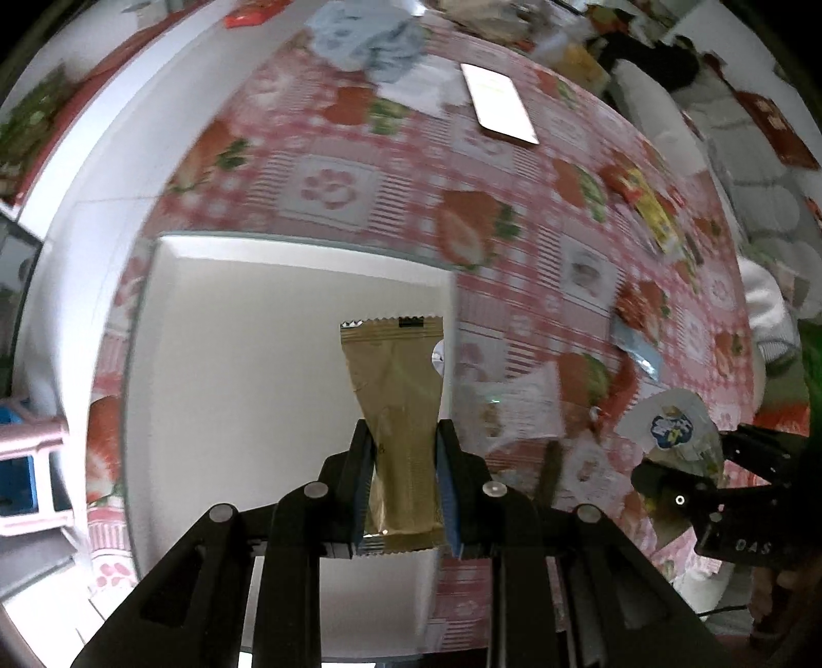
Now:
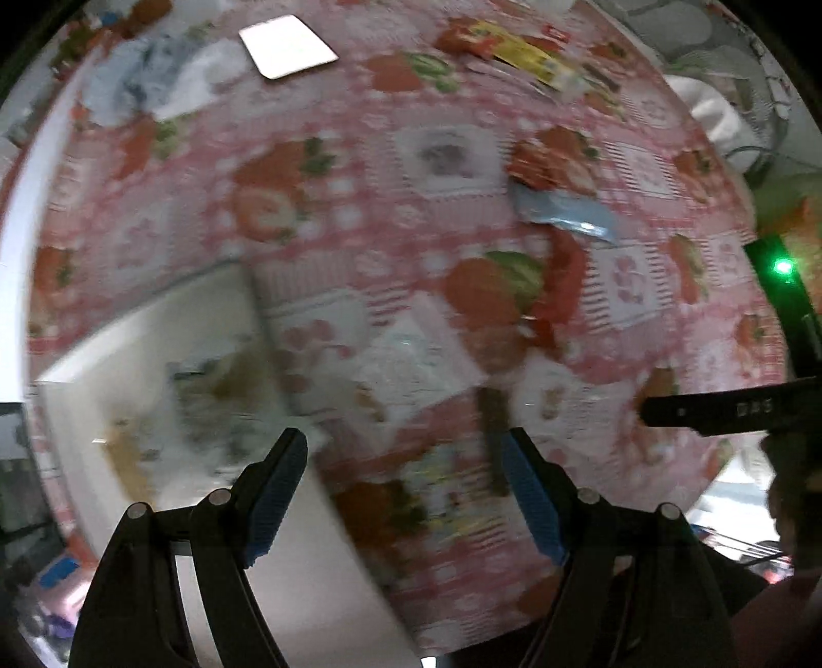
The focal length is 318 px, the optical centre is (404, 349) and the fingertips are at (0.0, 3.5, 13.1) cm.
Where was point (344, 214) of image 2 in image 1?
[514, 278]
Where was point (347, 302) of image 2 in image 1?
[496, 343]
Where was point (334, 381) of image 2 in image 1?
[469, 393]
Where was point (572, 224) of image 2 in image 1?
[637, 358]
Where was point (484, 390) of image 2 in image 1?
[555, 444]
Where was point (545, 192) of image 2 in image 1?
[632, 329]
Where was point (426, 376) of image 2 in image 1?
[538, 417]
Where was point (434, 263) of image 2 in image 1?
[555, 345]
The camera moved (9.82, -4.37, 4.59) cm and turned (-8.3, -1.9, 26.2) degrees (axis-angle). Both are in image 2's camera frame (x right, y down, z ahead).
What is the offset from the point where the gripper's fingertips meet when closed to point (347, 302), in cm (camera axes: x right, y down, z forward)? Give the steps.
Match in image 1: (496, 343)
Lens distortion: small
Corrected for the turn = (496, 343) rotated by (8.3, 1.9, -26.2) degrees = (486, 254)
Parallax in x = 486 - 347 = 139 px
Pixels from centre = 486 - 404 = 82 px
Depth = (focal length * move right - pixels from centre * move ahead) / parallax = (318 * 9.82 - 82 * 4.59) / 139 = (3122.76 - 376.38) / 139 = 2746.38 / 139 = 19.8 cm
Right of the camera = (x - centre x) * depth / focal length = (347 - 404) * 19.8 / 318 = -3.5 cm
Down from the camera = (y - centre y) * depth / focal length = (302 - 349) * 19.8 / 318 = -2.9 cm
Offset = (right, down, depth) - fingertips = (-3.5, -2.9, 19.8) - (0.0, 3.5, 13.1) = (-3.5, -6.4, 6.7) cm
Between the fingers? no
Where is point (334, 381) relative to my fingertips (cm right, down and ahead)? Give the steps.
Match in image 1: (469, 393)
Lens distortion: small
Corrected for the turn = (469, 393) rotated by (8.3, 1.9, -26.2) degrees = (482, 313)
Parallax in x = 482 - 334 = 148 px
Pixels from centre = 482 - 404 = 78 px
Depth = (focal length * move right - pixels from centre * move ahead) / parallax = (318 * 9.82 - 78 * 4.59) / 148 = (3122.76 - 358.02) / 148 = 2764.74 / 148 = 18.7 cm
Right of the camera = (x - centre x) * depth / focal length = (334 - 404) * 18.7 / 318 = -4.1 cm
Down from the camera = (y - centre y) * depth / focal length = (381 - 349) * 18.7 / 318 = 1.9 cm
Offset = (right, down, depth) - fingertips = (-4.1, 1.9, 18.7) - (0.0, 3.5, 13.1) = (-4.1, -1.6, 5.6) cm
Between the fingers? no
